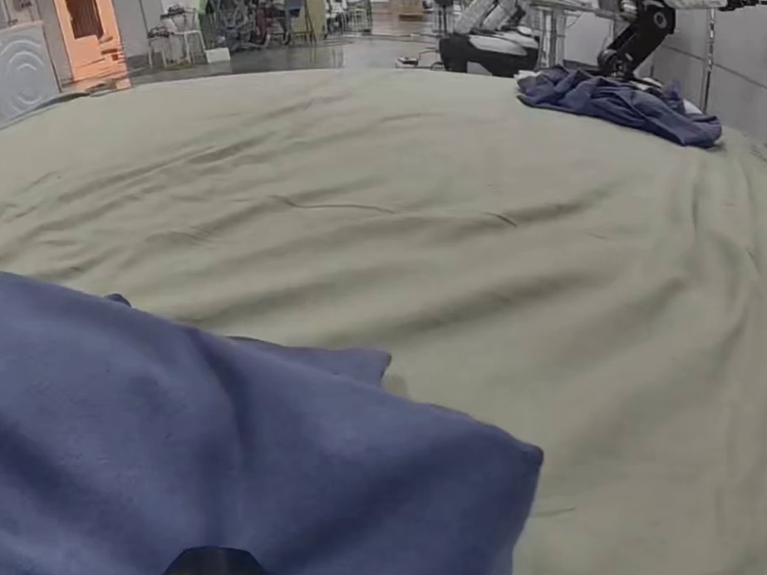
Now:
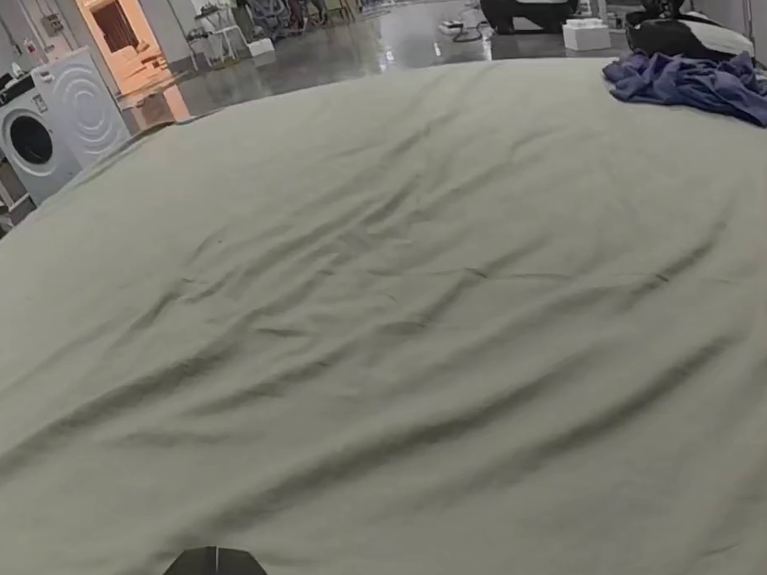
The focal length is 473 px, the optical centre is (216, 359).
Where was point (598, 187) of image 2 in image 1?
[449, 149]
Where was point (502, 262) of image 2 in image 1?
[297, 191]
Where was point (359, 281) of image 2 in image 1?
[141, 203]
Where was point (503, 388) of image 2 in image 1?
[229, 290]
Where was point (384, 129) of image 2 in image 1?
[258, 101]
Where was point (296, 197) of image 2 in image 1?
[136, 145]
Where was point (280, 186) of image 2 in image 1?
[130, 138]
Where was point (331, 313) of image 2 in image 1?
[97, 227]
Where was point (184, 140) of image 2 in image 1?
[82, 106]
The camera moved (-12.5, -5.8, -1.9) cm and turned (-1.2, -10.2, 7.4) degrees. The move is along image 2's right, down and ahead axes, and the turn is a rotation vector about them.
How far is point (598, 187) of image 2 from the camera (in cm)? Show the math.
In image 1: (449, 149)
Lens distortion: too large to triangulate
Estimated depth: about 33.4 cm
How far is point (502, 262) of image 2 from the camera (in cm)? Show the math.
In image 1: (297, 191)
Lens distortion: too large to triangulate
Estimated depth: about 31.5 cm
